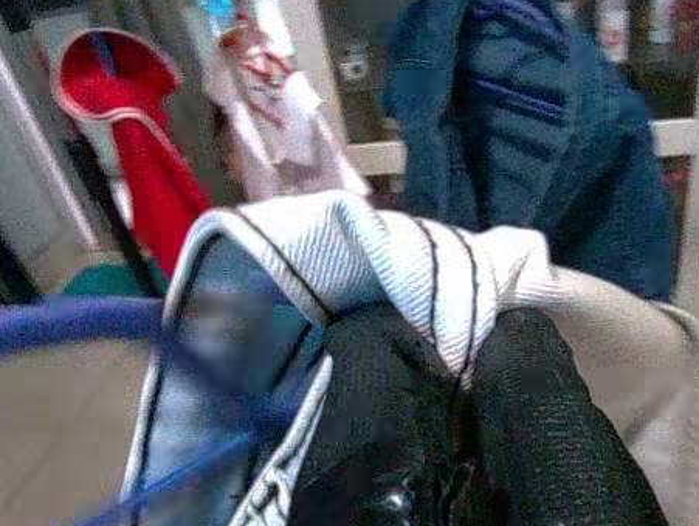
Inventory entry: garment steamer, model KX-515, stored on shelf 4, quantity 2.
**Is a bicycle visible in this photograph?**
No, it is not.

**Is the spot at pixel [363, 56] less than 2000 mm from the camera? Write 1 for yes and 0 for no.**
1

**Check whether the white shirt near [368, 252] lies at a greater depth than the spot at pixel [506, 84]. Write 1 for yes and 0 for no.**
0

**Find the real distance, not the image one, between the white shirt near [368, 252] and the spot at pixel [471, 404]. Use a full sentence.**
From the white shirt near [368, 252] to the spot at pixel [471, 404] it is 25 mm.

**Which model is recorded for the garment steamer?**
KX-515

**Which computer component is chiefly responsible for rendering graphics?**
The graphics processing unit (GPU)

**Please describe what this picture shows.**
A black gripper is holding a white piece of fabric with dark stitching, while red, pale and dark blue fabric items hang in the blurred background.

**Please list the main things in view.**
Black gripper fingers, white fabric, red fabric, dark blue fabric, a blue bar, tiled floor

